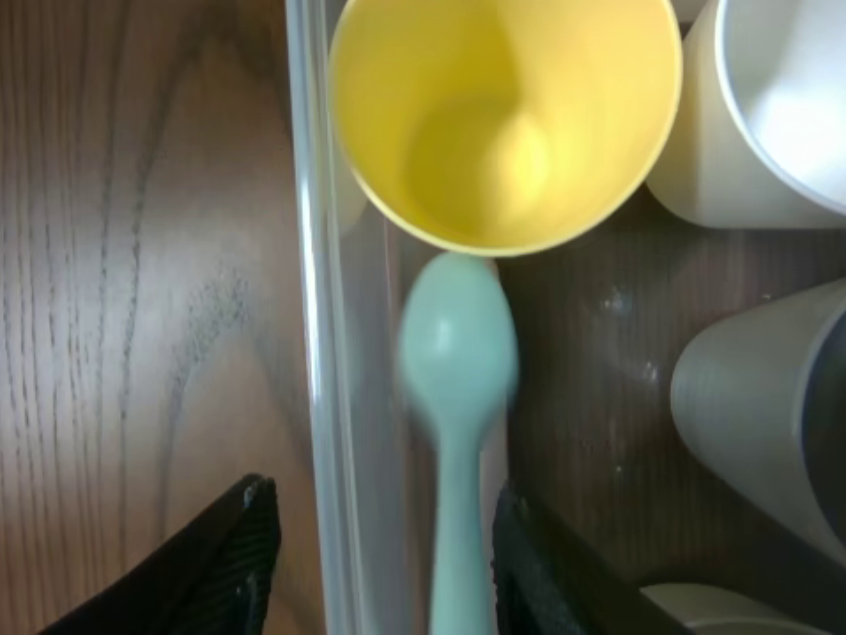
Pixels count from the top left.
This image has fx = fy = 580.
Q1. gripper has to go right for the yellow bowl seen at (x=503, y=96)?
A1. Yes

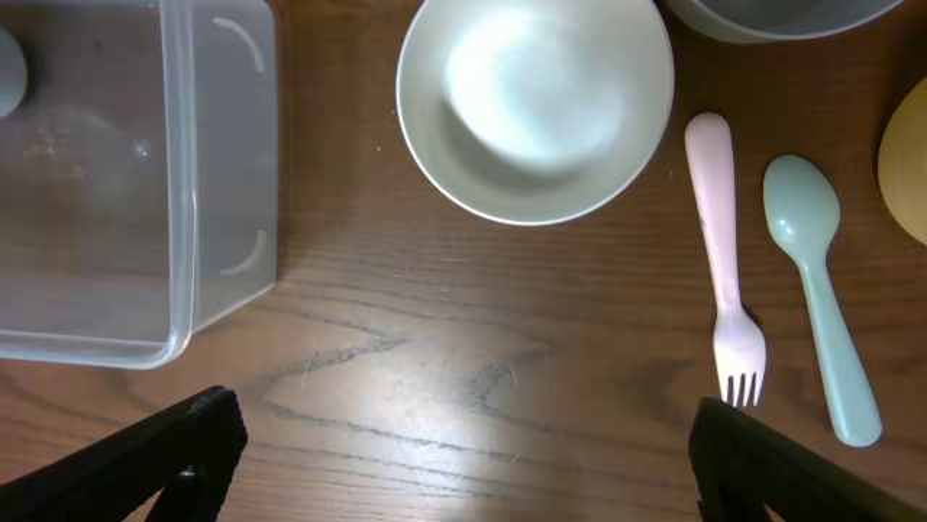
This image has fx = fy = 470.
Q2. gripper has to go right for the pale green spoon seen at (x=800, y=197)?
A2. Yes

